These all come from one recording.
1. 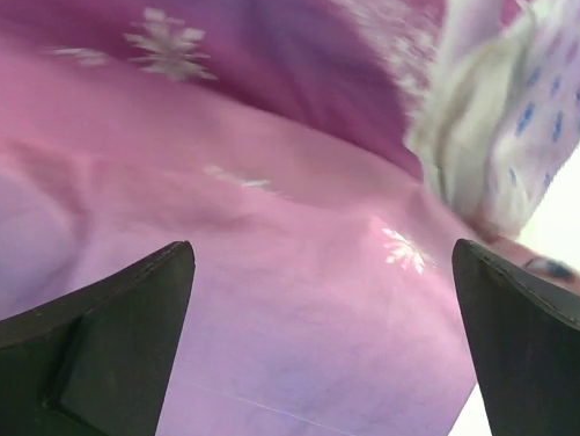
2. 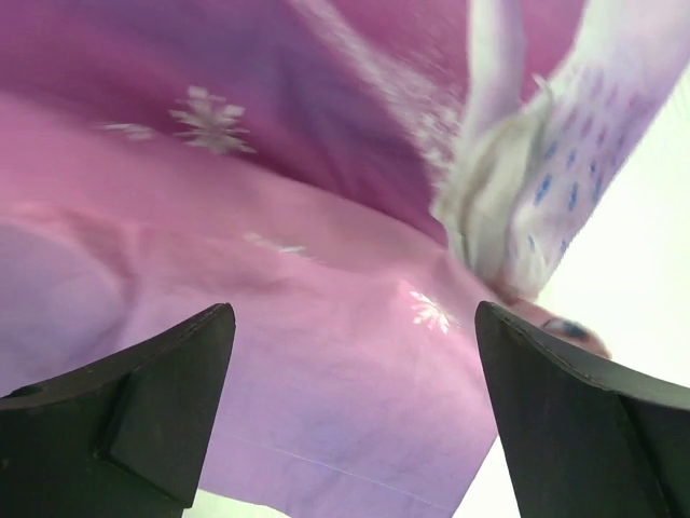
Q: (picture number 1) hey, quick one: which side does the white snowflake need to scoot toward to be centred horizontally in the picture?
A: Right
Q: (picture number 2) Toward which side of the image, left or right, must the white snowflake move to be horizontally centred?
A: Right
